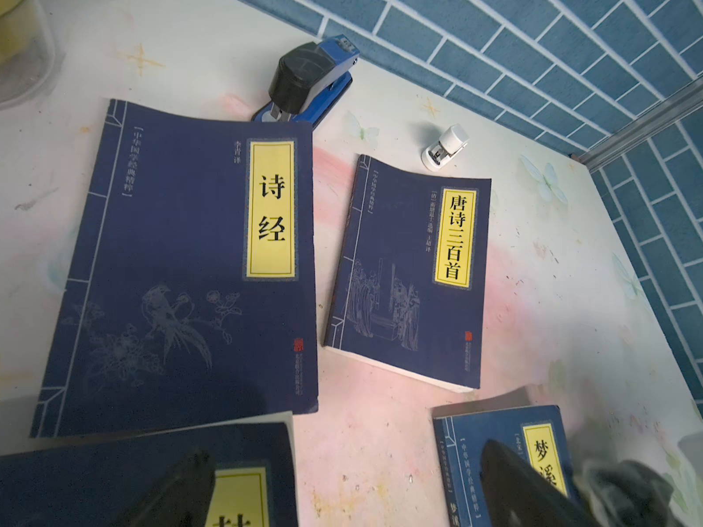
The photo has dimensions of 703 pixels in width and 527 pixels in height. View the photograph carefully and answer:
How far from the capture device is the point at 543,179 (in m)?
0.492

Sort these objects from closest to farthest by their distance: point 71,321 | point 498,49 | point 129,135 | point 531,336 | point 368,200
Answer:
1. point 71,321
2. point 129,135
3. point 368,200
4. point 531,336
5. point 498,49

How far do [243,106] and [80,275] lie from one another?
17.2 centimetres

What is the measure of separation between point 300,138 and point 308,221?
57 mm

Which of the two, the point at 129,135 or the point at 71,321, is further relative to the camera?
the point at 129,135

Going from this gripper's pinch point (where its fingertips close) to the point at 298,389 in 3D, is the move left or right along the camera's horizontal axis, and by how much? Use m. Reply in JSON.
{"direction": "left", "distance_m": 0.029}

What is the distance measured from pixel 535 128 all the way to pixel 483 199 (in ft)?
1.278

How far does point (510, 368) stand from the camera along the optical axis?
0.290 metres

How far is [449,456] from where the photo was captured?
20.9 centimetres

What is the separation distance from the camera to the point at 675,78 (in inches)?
20.07

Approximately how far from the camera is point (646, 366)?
0.432 metres

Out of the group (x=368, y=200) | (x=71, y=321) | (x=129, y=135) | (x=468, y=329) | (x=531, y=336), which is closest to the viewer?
(x=71, y=321)

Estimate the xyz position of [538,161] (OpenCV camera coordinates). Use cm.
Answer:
(31.1, -15.7, 50.7)

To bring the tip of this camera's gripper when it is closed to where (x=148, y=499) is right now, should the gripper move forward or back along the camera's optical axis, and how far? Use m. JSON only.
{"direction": "back", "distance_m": 0.026}

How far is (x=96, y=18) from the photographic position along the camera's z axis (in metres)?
0.219

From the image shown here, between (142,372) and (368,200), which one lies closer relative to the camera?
(142,372)

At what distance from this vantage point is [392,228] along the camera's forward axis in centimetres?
26.9

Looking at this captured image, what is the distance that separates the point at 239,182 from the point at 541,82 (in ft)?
1.654

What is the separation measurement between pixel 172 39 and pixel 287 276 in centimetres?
21.0

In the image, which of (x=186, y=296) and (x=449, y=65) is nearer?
(x=186, y=296)

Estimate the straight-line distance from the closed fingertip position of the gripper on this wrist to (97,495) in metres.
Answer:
0.093

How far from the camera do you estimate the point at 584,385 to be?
0.338m

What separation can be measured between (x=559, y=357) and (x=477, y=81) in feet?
1.233

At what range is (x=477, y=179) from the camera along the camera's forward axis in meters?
0.290

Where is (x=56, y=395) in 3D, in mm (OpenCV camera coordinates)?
(-132, 55, 126)

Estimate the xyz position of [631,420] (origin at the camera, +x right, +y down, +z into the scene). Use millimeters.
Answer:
(347, 182, 360)

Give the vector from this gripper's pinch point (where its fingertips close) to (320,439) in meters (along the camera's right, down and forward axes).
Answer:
(-0.018, 0.048, 0.089)
